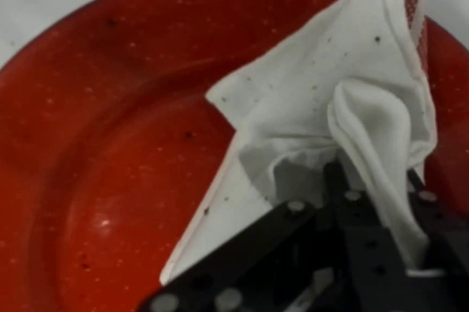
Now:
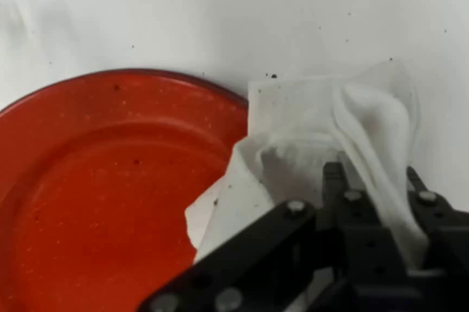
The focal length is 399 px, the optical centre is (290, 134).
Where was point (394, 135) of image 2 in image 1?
moved
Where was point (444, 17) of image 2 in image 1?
out of view
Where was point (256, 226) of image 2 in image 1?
on the gripper
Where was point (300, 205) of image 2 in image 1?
on the gripper
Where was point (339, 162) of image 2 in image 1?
moved
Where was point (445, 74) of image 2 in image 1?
out of view
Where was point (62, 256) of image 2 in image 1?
hidden
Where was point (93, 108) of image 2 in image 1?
[92, 72]
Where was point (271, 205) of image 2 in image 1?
moved
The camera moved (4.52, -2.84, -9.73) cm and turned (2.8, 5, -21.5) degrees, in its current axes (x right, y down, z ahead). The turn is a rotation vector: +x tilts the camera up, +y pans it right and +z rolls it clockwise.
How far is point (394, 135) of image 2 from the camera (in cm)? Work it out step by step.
Same point in image 1: it moved, so can't triangulate
Depth by eye ≈ 13.9 cm
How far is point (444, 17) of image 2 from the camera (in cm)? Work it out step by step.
Same point in image 1: out of view, so can't triangulate
Depth by eye ≈ 27.9 cm
